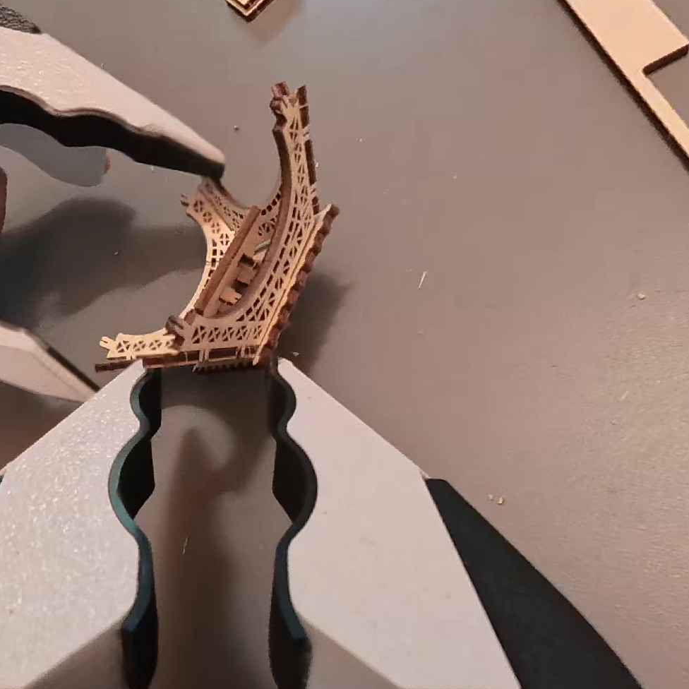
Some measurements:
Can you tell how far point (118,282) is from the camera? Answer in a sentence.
I'd say 8.4 in.
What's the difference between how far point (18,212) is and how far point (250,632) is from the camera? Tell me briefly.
5.0 in farther.
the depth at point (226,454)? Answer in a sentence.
The camera is 6.4 in from point (226,454).
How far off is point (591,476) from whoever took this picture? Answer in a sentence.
It's roughly 5.1 in from the lens.
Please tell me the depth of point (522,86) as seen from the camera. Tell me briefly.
7.2 in.
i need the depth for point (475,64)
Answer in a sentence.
It's roughly 7.6 in from the lens.
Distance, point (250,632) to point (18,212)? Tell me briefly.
Estimated: 9.2 in.
